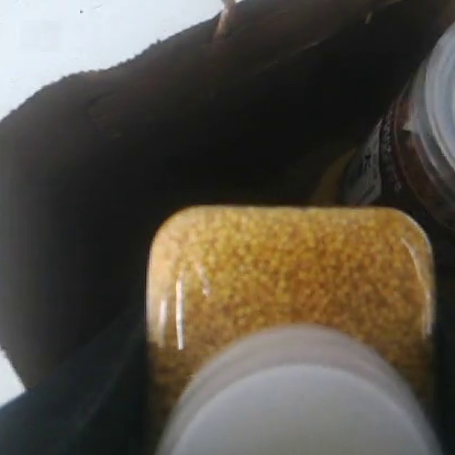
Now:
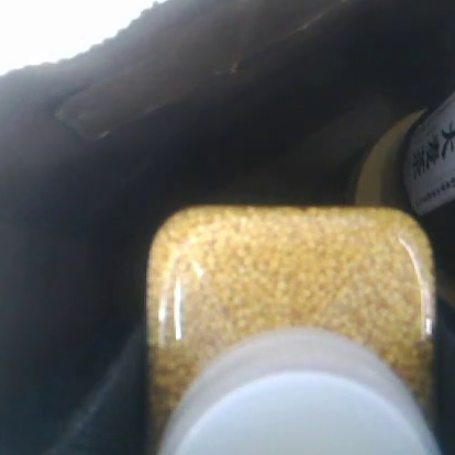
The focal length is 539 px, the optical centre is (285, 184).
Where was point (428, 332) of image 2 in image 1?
moved
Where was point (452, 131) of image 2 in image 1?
[369, 154]
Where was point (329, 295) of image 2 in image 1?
moved
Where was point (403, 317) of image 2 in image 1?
moved
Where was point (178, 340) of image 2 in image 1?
moved
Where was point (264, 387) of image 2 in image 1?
moved
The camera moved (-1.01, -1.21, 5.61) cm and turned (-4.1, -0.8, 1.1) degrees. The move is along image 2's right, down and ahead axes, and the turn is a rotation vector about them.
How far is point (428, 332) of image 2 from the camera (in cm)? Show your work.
In image 1: it moved, so can't triangulate
Depth by eye ≈ 9.4 cm
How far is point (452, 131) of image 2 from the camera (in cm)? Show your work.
In image 1: (369, 154)
Lens distortion: small
Without the rotation = (369, 154) rotated by (4.1, 0.8, -1.1) degrees = (376, 113)
Shift in x = 376 - 452 = -76 px
Pixels from centre = 376 - 285 = 91 px
Depth = (focal length * move right - pixels from centre * move ahead) / shift = (539 * (-1.01) - 91 * 5.61) / (-76) = (-544.39 - 510.51) / (-76) = -1054.9 / (-76) = 13.9 cm
